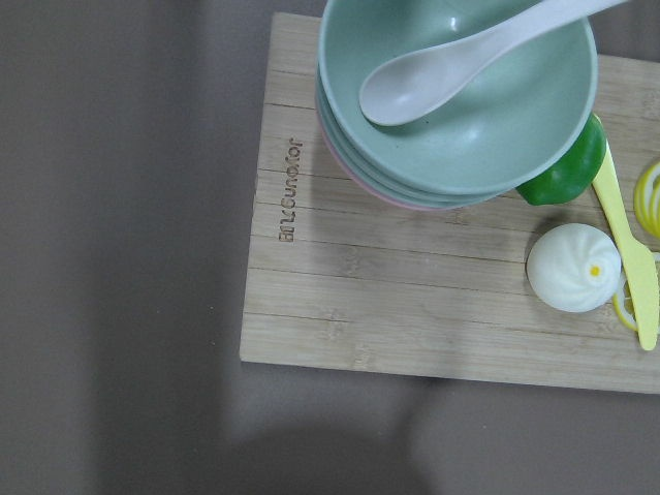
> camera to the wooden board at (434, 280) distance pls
33.3 cm
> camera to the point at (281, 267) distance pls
32.6 cm
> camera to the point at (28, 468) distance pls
33.4 cm
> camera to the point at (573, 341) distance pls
34.1 cm
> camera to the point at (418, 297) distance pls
33.3 cm
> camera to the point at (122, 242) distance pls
33.6 cm
